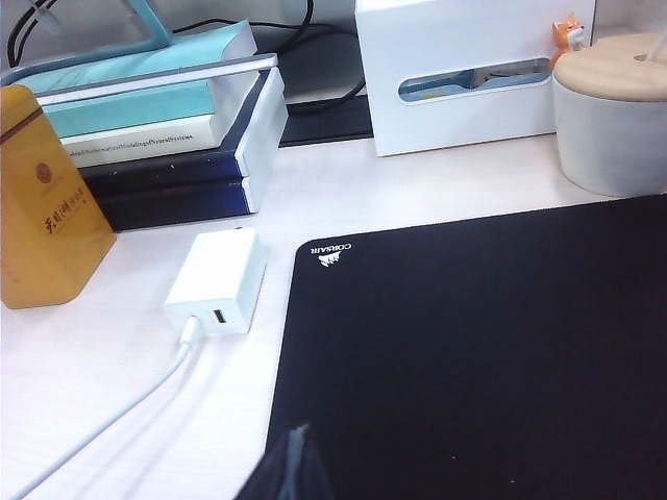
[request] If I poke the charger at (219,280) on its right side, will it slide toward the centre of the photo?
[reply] no
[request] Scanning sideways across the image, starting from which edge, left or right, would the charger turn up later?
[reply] right
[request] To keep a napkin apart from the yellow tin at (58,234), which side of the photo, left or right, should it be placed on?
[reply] right
